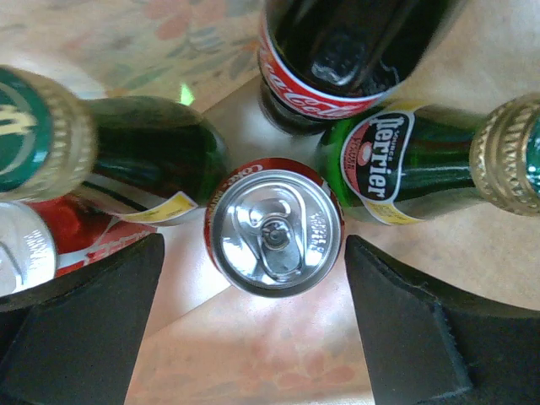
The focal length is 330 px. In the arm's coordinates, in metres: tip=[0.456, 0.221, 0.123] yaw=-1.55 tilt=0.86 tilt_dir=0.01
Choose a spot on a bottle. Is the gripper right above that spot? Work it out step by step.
Bottle: pixel (406, 162)
Going straight down, the gripper lands at: (253, 243)
Error right in the picture ≈ 0.056 m
Error up in the picture ≈ 0.034 m
Picture right, in the arm's axes = (cos(yaw), sin(yaw)) = (cos(-1.55), sin(-1.55)) = (0.021, -1.000)
Picture up, in the arm's axes = (-sin(yaw), cos(yaw)) = (1.000, 0.021)
Move = error right × picture right + error up × picture up = 0.056 × (0.021, -1.000) + 0.034 × (1.000, 0.021) = (0.035, -0.055) m
New position = tip + move = (0.456, 0.221) + (0.035, -0.055) = (0.491, 0.166) m
Length of the move = √(0.035² + (-0.055)²) = 0.065 m
Lined up (within 0.02 m)? 0.065 ≥ 0.02, so no
